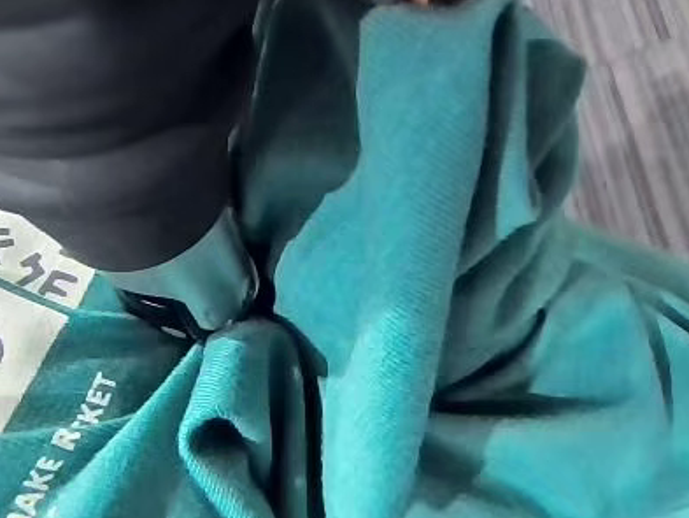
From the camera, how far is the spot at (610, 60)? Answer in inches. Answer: 30.5
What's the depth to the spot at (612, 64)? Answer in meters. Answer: 0.772
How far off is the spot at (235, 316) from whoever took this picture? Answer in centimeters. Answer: 9.0
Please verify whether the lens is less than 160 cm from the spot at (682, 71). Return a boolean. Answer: true
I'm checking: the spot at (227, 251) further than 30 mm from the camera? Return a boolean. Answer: true
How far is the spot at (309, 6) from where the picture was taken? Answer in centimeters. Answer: 7.0
